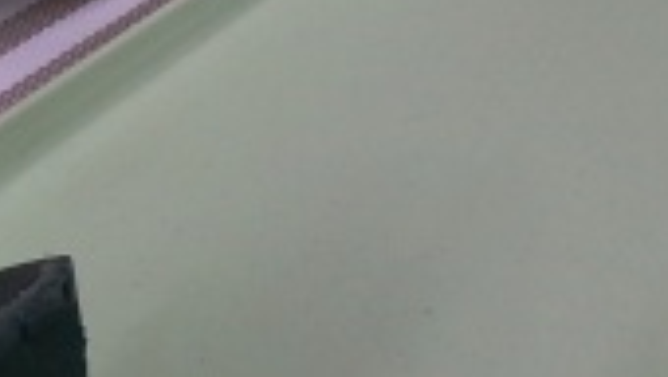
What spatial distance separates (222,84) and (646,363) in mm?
123

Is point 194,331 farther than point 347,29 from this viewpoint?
No

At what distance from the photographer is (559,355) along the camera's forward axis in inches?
6.64

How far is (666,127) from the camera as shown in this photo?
210 mm

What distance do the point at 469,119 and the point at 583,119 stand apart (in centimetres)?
2.9

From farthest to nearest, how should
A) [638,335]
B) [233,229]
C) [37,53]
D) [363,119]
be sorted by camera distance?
[37,53] > [363,119] > [233,229] > [638,335]

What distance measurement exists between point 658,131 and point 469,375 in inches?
3.39

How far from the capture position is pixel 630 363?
16.7 centimetres

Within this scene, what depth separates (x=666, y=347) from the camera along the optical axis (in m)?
0.169

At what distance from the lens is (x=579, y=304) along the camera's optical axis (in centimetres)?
17.6

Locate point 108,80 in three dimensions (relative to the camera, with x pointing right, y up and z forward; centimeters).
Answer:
(-5.4, 2.6, 21.4)

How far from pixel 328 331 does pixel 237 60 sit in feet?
0.279

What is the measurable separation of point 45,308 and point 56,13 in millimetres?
181

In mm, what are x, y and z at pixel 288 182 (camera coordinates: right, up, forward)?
(-10, 1, 200)

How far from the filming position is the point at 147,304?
0.589ft

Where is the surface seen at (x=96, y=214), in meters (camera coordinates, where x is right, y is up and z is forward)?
(-0.052, -0.006, 0.195)

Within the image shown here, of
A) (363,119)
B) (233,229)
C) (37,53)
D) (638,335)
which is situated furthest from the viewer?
(37,53)

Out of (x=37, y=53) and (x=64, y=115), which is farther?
(x=37, y=53)

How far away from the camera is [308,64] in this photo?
8.91 inches

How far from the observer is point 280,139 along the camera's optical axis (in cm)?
20.9

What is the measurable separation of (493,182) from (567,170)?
19 millimetres

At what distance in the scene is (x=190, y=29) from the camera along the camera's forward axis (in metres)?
0.228
